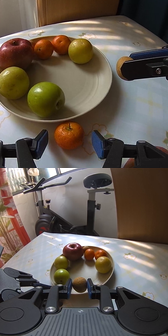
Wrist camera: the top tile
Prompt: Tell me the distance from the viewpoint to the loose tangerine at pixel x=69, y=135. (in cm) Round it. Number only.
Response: 14

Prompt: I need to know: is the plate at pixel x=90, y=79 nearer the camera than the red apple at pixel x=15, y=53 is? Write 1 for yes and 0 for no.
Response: 0

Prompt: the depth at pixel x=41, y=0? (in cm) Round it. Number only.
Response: 35

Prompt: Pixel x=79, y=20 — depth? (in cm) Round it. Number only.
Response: 42

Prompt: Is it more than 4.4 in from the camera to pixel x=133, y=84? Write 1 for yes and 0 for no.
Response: 1

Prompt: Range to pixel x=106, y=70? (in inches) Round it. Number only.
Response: 9

